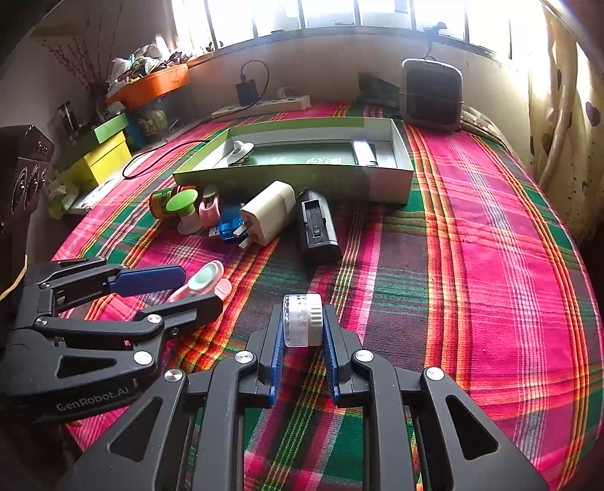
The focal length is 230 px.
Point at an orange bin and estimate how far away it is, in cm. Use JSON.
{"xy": [168, 79], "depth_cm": 43.7}
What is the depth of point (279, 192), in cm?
16.5
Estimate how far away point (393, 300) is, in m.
0.130
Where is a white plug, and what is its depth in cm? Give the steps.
Pixel: (267, 213)
Opposite edges: (251, 200), (279, 232)
Size in the image = sqrt((279 - 251)**2 + (232 - 200)**2) = 43 px
True size ~ 3.2 cm
Depth = focal length * true size / size in the image = 230 * 3.2 / 43 = 17.1 cm
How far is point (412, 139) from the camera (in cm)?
29.1
